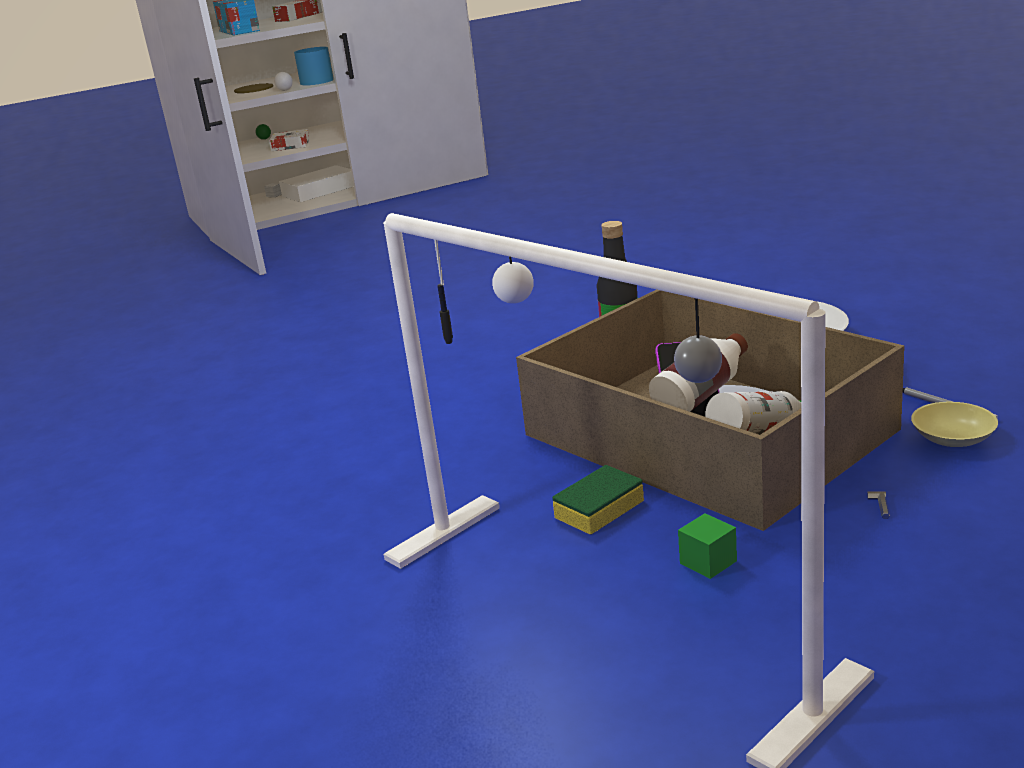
Determine whether the ball at pixel column 513, row 282 is positioned farther from the camera than the bottle at pixel column 752, row 409.
Answer:
No
Could you figure out which of the plug at pixel column 445, row 316 and the spot at column 108, row 378 is farther away?
Answer:
The spot at column 108, row 378
What is the direct line distance between the spot at column 823, row 749 and the plug at pixel column 445, row 316?
Answer:
0.55 metres
Estimate depth: the hex key at pixel column 881, row 501.
Answer:
1.28 metres
Can you tell how far the spot at column 643, row 476 is from the camera?
Answer:
1.39 metres
